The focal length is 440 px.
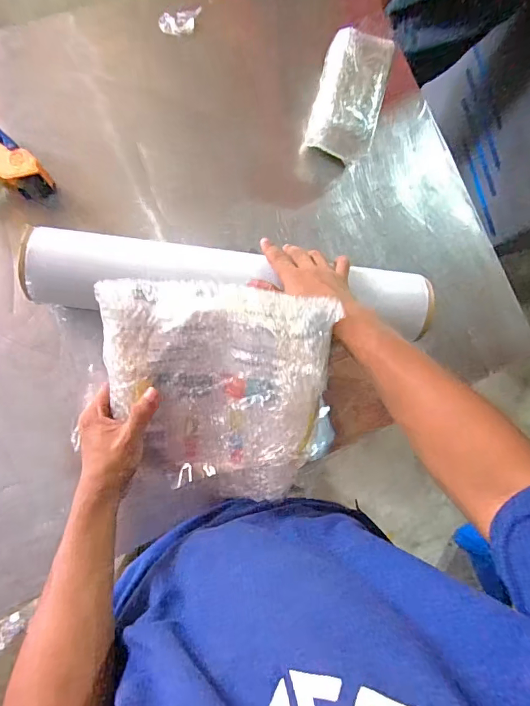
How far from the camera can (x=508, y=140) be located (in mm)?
1085

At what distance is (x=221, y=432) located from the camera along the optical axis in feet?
1.612

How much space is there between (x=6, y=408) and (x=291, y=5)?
0.745 meters

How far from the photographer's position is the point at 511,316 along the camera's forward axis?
69.6 cm

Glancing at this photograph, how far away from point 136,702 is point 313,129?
2.158 ft

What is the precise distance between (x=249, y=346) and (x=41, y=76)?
53.9cm

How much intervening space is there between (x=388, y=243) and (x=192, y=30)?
1.431ft

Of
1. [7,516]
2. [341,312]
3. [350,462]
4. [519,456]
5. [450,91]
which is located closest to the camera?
[519,456]

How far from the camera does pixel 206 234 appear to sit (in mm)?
667

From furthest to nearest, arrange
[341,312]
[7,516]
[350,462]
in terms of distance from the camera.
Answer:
[350,462]
[7,516]
[341,312]

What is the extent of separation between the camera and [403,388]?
41.7 centimetres

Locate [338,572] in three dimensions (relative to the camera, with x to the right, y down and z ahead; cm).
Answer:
(6.0, 17.8, 35.8)

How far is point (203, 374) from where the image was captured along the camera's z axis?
47.8 centimetres

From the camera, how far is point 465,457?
1.233 ft

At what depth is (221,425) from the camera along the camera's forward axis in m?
0.489

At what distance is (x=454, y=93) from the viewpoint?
3.774 feet

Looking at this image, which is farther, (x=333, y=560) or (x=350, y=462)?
(x=350, y=462)

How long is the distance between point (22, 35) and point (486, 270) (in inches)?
30.41

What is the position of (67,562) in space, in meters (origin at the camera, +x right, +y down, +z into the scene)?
(-0.184, 0.195, 0.412)

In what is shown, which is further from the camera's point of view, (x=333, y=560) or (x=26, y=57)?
(x=26, y=57)

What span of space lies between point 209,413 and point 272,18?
2.050 ft

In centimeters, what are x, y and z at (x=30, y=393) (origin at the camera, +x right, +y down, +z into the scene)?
(-31.8, 5.5, 59.9)

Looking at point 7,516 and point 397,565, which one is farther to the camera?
point 7,516
